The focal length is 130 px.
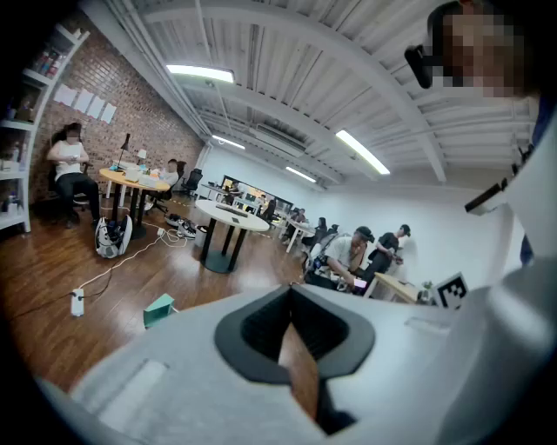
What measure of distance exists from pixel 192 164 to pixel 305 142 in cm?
472.9

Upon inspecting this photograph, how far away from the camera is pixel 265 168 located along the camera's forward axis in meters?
5.109

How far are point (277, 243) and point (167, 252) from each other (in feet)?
9.076

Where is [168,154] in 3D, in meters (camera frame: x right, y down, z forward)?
(-3.418, -2.033, 2.952)

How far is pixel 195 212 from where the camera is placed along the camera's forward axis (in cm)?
333.2

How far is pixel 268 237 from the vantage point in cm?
398.5

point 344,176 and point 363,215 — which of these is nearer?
point 363,215

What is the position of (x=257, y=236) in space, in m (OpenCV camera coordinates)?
(-0.687, 0.429, 3.583)

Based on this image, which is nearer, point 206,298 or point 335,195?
point 206,298

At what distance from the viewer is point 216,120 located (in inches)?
124.25

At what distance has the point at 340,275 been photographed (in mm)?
1216

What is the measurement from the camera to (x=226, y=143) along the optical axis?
4705mm

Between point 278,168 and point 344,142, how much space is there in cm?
319.8

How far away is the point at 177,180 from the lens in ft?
7.405

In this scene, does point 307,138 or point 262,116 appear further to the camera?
point 307,138

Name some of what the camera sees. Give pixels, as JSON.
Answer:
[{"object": "teal pan", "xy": [160, 308]}]

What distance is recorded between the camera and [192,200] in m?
4.443

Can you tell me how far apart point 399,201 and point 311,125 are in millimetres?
2422
